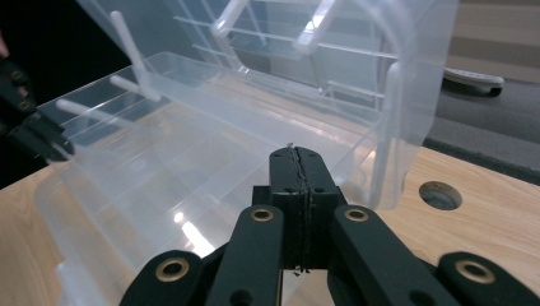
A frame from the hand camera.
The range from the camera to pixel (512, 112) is 1391 mm.
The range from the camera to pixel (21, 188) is 464 mm.
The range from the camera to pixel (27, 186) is 463 mm.
